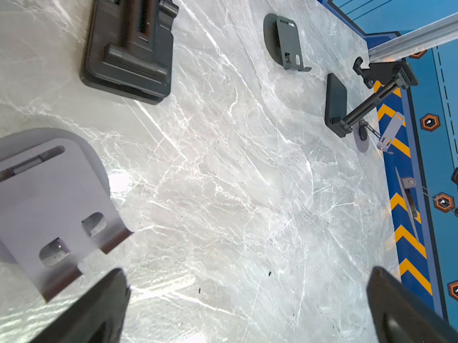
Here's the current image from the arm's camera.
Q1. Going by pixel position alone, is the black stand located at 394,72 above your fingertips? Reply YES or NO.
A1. YES.

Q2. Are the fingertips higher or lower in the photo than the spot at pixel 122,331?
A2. In the photo, the fingertips appear higher than the spot at pixel 122,331.

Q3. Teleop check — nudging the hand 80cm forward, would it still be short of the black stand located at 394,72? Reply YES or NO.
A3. NO

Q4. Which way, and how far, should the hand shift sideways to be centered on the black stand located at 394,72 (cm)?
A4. About 24.5cm to the right, I think.

